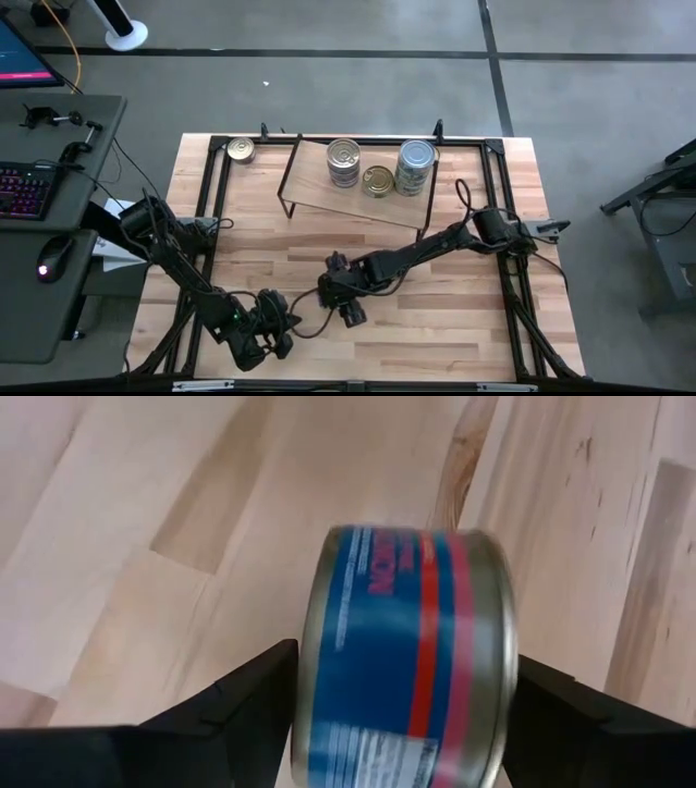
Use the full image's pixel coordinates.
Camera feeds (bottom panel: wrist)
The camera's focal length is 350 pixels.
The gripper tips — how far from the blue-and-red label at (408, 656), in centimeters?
3.7 centimeters
